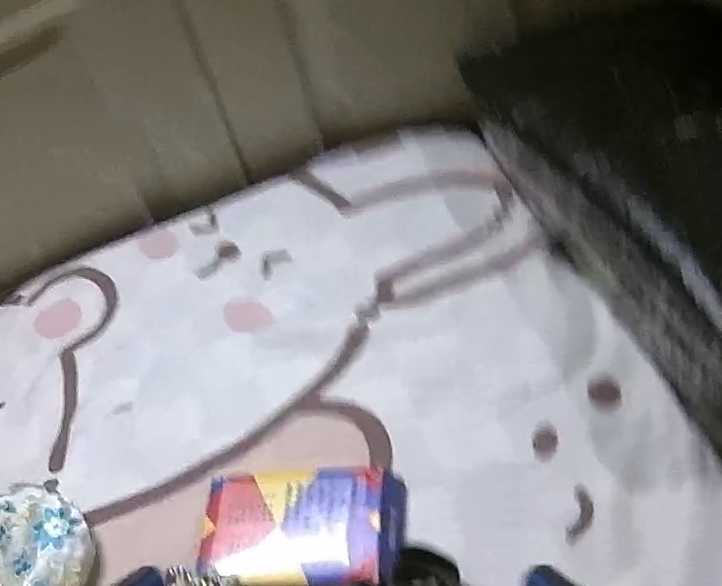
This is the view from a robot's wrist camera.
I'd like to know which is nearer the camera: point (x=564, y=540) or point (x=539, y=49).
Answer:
Point (x=564, y=540)
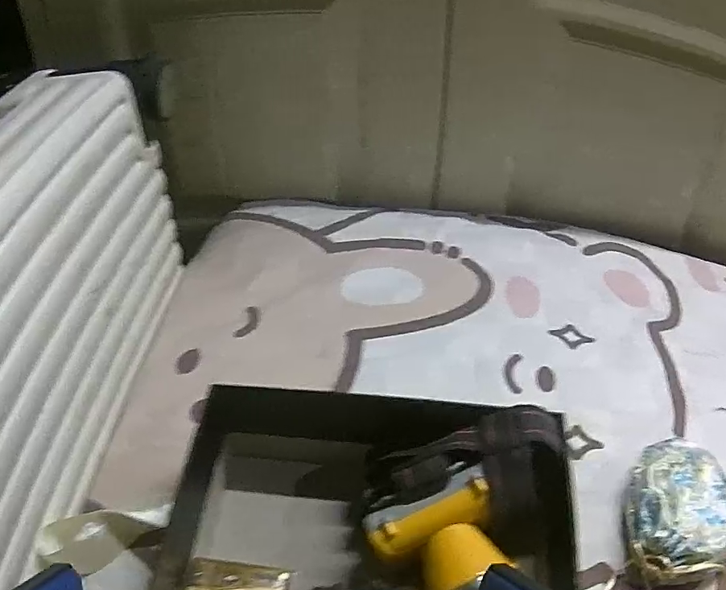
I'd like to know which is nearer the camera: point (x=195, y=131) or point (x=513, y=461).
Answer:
Point (x=513, y=461)
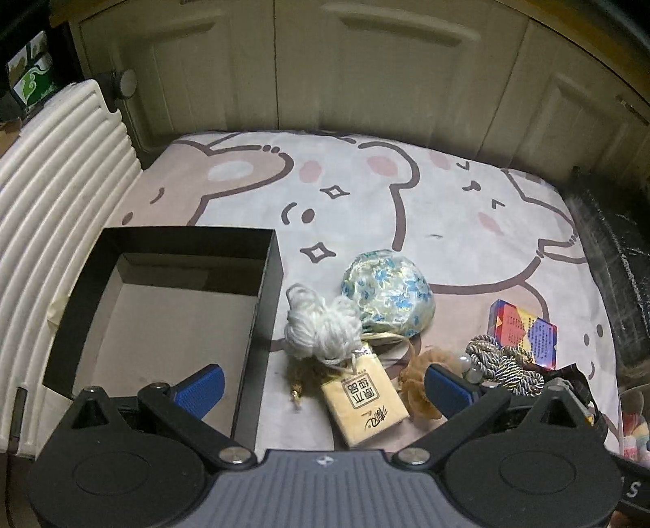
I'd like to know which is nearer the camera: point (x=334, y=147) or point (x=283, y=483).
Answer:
Point (x=283, y=483)
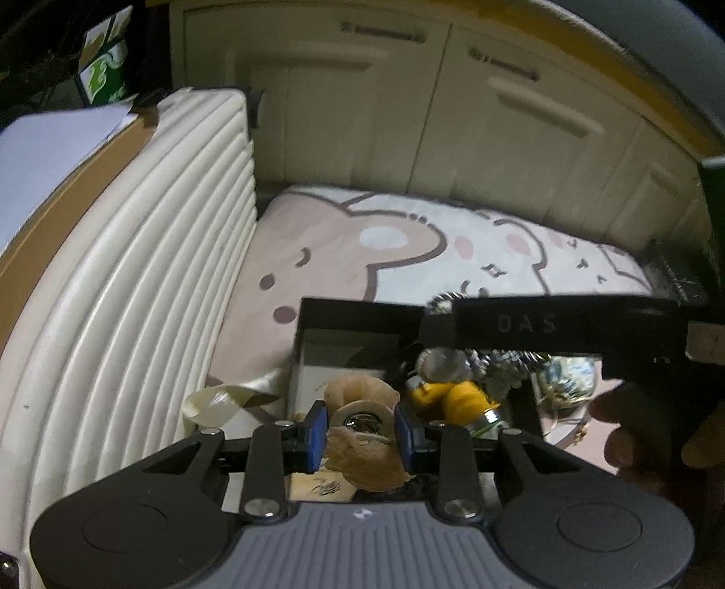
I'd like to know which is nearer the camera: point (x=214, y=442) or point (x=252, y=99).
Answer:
Point (x=214, y=442)
